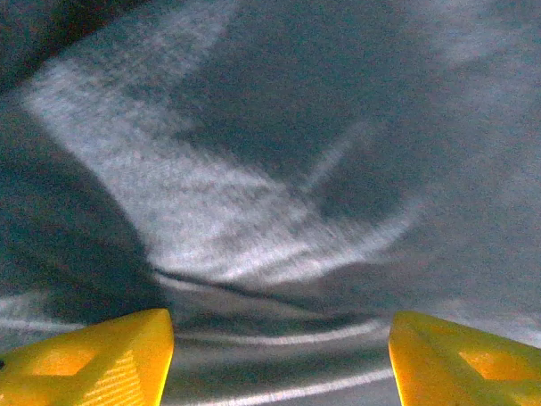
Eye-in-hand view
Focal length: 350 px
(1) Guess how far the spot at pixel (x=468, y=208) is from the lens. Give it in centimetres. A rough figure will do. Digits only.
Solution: 10
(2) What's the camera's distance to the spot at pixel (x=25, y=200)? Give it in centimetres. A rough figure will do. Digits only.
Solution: 8
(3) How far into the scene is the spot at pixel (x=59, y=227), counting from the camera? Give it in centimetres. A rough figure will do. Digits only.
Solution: 8
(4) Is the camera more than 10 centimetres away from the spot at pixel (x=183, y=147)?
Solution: No
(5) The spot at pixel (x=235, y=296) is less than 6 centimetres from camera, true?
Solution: No
